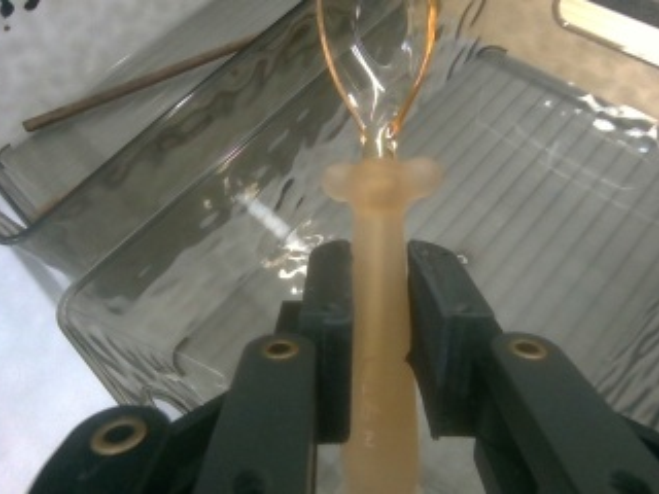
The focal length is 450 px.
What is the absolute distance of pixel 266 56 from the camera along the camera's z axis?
0.194 metres

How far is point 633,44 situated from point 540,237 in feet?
0.347

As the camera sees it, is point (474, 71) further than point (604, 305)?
Yes

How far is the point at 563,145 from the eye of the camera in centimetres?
23.3

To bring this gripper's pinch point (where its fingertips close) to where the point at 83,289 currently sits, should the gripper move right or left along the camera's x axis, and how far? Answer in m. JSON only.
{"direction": "left", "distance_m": 0.092}

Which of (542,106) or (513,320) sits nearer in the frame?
(513,320)

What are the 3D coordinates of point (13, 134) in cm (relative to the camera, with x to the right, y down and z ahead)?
(-19.7, -7.0, 28.2)

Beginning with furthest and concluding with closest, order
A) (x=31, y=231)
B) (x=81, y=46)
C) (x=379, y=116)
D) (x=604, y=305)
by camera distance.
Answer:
(x=81, y=46) → (x=604, y=305) → (x=31, y=231) → (x=379, y=116)

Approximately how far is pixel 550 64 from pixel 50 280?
0.301m

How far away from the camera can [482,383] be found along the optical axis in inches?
2.75

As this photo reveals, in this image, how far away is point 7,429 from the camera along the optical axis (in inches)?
8.23

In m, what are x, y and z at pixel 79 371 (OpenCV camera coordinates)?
(-0.120, 0.060, 0.217)

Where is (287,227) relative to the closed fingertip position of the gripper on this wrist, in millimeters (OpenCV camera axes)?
(-32, -16, 112)

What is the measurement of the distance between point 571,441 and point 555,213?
190mm

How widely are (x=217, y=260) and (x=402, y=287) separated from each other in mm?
130

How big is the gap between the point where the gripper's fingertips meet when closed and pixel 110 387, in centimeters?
7.7

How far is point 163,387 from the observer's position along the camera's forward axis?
0.172 meters

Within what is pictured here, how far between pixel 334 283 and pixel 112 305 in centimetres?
11.5

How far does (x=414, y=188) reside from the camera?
3.19 inches

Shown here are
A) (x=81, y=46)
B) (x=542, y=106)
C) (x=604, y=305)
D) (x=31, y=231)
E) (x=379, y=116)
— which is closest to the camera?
(x=379, y=116)

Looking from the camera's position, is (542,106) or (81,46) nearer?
(542,106)

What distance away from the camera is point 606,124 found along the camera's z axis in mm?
234

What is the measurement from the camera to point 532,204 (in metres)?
0.220

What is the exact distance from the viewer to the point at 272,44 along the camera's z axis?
0.633ft

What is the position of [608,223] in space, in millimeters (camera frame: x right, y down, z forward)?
(134, -11, 210)

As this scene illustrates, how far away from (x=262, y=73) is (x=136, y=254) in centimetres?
9.6

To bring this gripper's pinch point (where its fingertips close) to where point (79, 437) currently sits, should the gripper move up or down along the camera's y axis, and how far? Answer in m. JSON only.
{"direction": "down", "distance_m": 0.018}
